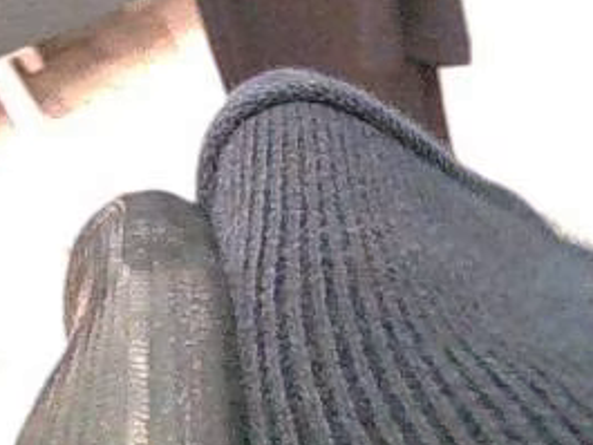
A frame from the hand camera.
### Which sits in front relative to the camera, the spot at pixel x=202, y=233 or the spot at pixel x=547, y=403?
the spot at pixel x=547, y=403

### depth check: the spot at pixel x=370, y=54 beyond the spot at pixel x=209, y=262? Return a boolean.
true

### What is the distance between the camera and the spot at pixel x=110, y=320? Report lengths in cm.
approximately 6.6cm

